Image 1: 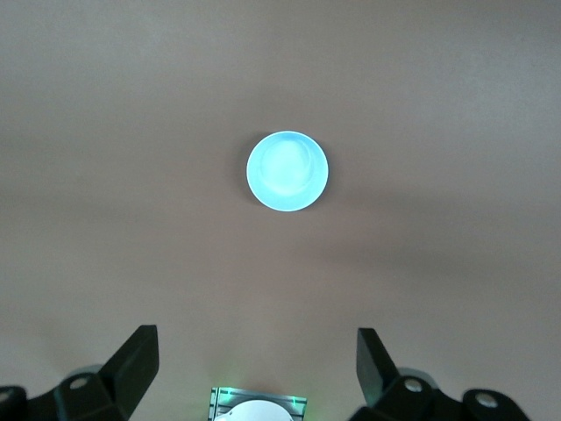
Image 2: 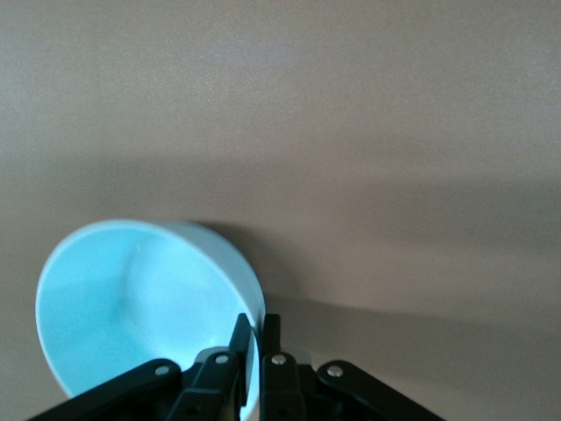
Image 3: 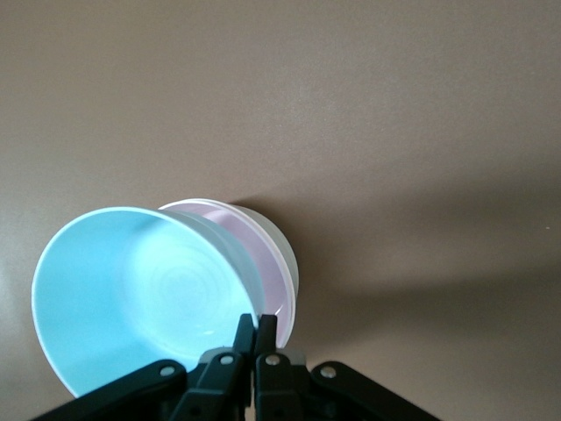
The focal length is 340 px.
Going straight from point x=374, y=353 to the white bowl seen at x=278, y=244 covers 10.0 cm.
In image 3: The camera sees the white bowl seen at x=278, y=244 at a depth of 22.5 cm.
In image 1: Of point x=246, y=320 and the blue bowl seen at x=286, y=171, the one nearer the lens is the blue bowl seen at x=286, y=171.
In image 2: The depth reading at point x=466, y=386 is 17.3 cm.
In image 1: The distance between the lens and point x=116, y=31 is 47.8 cm.
